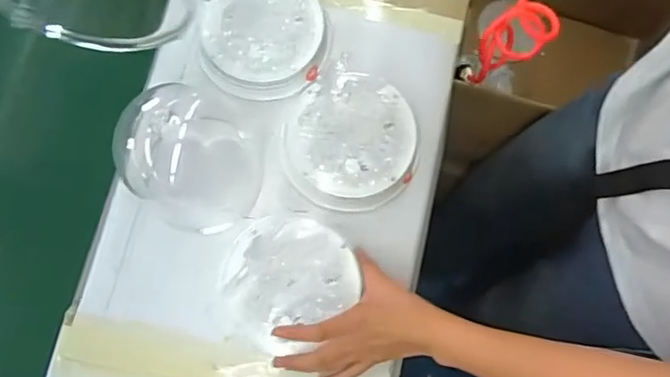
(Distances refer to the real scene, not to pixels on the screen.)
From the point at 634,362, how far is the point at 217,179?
1.381 ft

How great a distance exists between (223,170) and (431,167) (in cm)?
23.1

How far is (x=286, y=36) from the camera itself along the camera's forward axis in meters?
0.599

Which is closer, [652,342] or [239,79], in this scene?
[652,342]

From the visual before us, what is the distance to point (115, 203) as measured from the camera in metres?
0.579

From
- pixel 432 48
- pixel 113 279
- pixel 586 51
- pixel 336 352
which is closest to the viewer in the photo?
pixel 336 352

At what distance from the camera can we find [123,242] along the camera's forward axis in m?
0.573

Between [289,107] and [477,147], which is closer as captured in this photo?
[289,107]

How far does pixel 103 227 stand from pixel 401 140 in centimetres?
33.0

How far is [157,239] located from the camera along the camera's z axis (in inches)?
22.69

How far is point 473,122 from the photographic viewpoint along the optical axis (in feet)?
2.632

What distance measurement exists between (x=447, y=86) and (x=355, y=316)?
0.981 feet

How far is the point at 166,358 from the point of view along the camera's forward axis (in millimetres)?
556

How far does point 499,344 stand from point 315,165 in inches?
9.70

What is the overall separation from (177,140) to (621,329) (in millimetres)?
477

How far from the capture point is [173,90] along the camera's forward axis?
0.495 meters

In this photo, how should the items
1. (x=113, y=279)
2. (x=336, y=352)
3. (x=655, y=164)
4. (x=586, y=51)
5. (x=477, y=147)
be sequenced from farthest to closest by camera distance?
(x=586, y=51) → (x=477, y=147) → (x=113, y=279) → (x=336, y=352) → (x=655, y=164)

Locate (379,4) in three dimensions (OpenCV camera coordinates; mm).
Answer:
(52, -218, 653)

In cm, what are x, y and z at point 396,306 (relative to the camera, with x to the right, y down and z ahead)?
(5.7, 10.9, 50.9)

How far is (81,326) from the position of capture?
0.555 m

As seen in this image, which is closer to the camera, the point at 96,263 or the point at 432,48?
the point at 96,263

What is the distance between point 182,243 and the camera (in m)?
0.579

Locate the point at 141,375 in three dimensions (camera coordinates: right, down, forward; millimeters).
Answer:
(-197, 189, 550)
